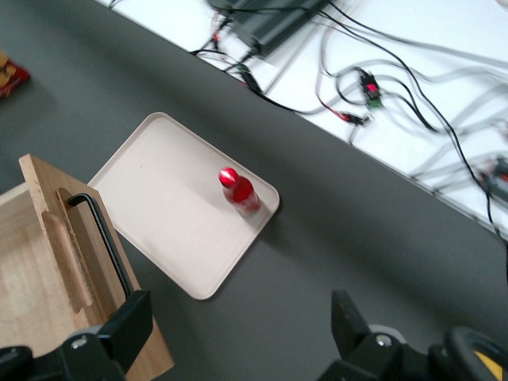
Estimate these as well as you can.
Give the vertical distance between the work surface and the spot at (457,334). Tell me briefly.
The spot at (457,334) is 0.509 metres above the work surface.
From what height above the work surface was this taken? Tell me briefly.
The camera is 0.619 metres above the work surface.
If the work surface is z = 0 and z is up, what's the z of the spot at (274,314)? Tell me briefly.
Measured up from the work surface, the spot at (274,314) is at 0.000 metres.
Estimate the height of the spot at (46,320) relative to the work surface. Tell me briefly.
Relative to the work surface, the height of the spot at (46,320) is 0.260 metres.
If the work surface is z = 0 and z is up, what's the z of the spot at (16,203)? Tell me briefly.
Relative to the work surface, the height of the spot at (16,203) is 0.286 metres.
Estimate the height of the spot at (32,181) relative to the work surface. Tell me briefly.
Relative to the work surface, the height of the spot at (32,181) is 0.339 metres.
